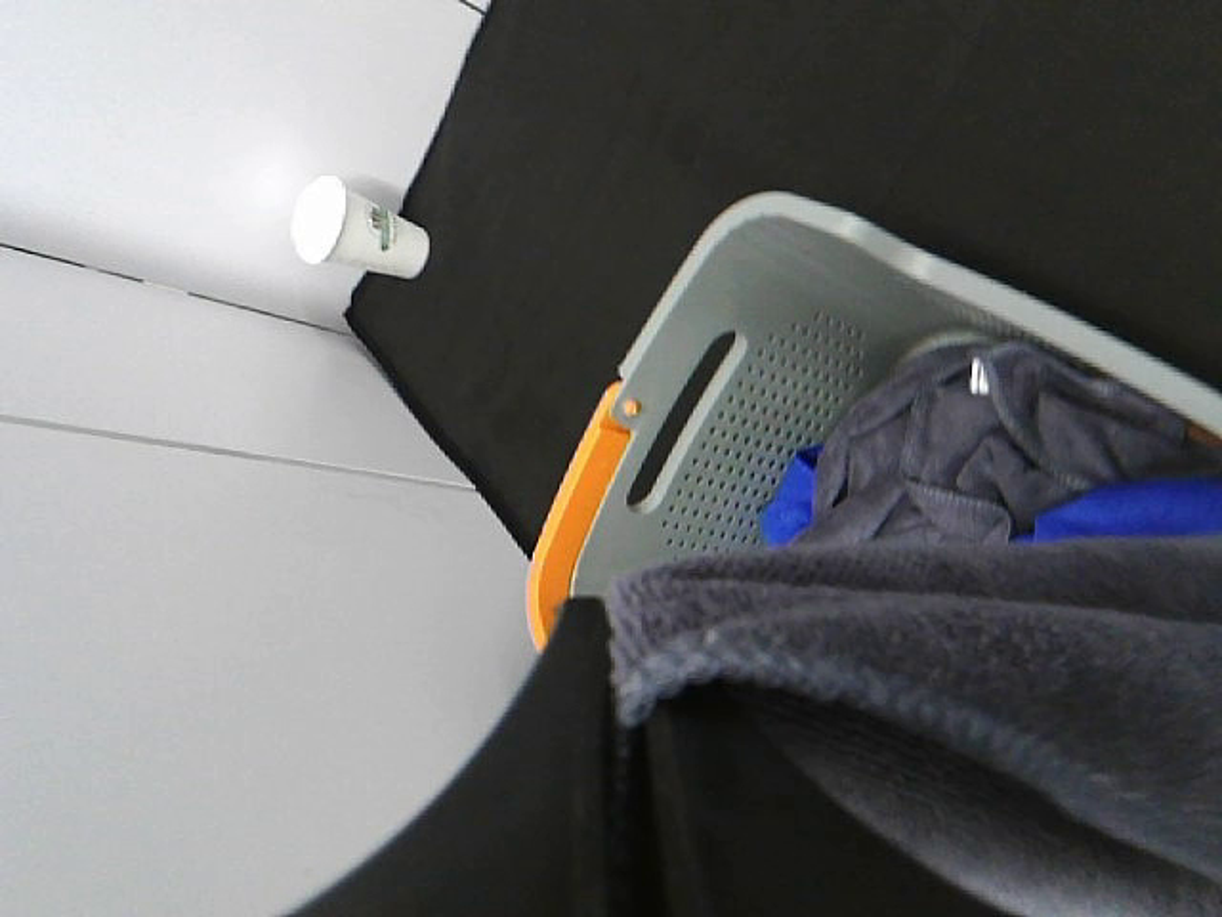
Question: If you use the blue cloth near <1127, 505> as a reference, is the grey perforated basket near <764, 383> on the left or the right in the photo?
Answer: left

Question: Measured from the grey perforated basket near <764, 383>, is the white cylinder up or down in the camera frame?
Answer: up

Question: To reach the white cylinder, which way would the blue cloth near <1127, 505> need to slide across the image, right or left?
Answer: left

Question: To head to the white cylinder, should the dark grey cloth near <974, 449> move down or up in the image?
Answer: up

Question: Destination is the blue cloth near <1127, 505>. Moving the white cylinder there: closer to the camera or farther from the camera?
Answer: closer

